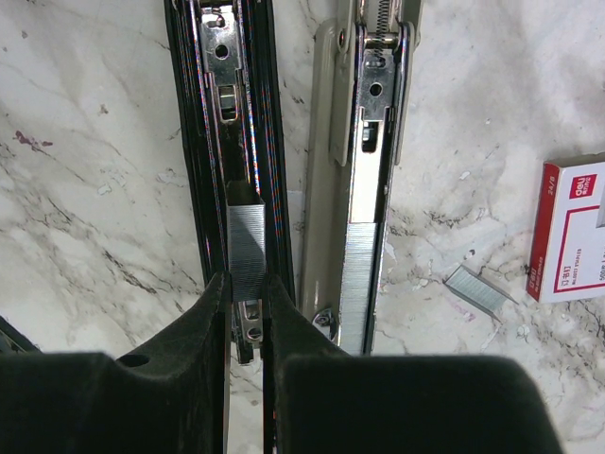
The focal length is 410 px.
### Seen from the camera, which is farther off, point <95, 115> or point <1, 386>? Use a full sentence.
As for point <95, 115> and point <1, 386>, the farther away is point <95, 115>.

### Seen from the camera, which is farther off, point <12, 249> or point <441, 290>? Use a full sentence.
As for point <12, 249> and point <441, 290>, the farther away is point <441, 290>.

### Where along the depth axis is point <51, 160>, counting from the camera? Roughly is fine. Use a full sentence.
The range from the camera to point <51, 160> is 16 centimetres.

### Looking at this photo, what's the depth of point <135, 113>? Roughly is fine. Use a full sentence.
Looking through the camera, point <135, 113> is about 16 centimetres away.

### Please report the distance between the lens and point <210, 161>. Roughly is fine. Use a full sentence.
Measured from the camera, point <210, 161> is 14 centimetres away.

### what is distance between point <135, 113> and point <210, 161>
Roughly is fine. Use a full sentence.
A straight line from point <135, 113> to point <210, 161> would be 4 centimetres long.

